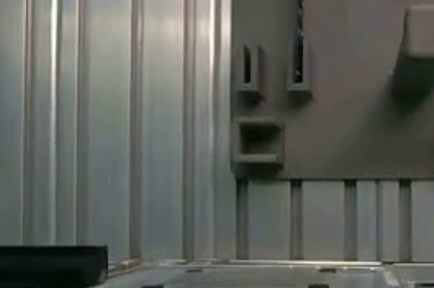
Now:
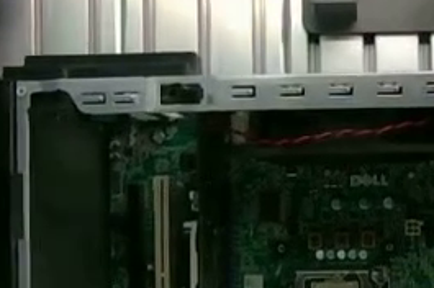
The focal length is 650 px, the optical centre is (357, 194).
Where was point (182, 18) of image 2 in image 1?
[114, 161]
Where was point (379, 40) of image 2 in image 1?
[305, 185]
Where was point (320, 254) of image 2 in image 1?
out of view
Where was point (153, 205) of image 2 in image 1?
out of view
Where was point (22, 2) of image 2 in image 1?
out of view
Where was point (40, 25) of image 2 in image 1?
out of view
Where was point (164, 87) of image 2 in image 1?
out of view
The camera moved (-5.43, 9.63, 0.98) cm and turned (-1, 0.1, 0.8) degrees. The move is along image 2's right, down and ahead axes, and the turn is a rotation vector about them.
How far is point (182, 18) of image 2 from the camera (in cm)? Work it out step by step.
In image 1: (114, 161)
Lens distortion: small
Corrected for the turn = (114, 161) rotated by (1, -0.1, -0.8) degrees = (112, 153)
Disparity in y = 153 - 18 = 135 px
Pixels from centre = 153 - 194 = -41 px
Depth = (focal length * move down - pixels from centre * move ahead) / disparity = (650 * 9.63 - (-41) * 0.98) / 135 = (6259.5 - (-40.18)) / 135 = 6299.68 / 135 = 46.7 cm
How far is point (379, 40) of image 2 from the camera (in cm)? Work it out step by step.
In image 1: (305, 185)
Lens distortion: small
Corrected for the turn = (305, 185) rotated by (1, -0.1, -0.8) degrees = (304, 174)
Disparity in y = 174 - 40 = 134 px
Pixels from centre = 174 - 194 = -20 px
Depth = (focal length * move down - pixels from centre * move ahead) / disparity = (650 * 9.63 - (-20) * 0.98) / 134 = (6259.5 - (-19.6)) / 134 = 6279.1 / 134 = 46.9 cm
